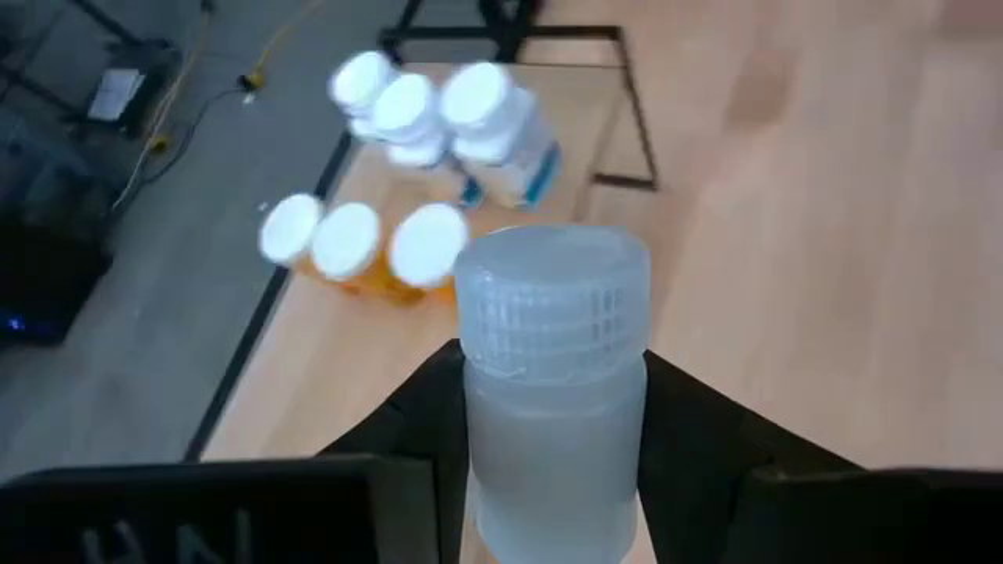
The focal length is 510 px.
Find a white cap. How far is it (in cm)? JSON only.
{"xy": [430, 242], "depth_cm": 25.4}
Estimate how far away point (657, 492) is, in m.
0.09
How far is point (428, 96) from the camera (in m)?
0.27
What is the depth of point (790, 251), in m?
0.39
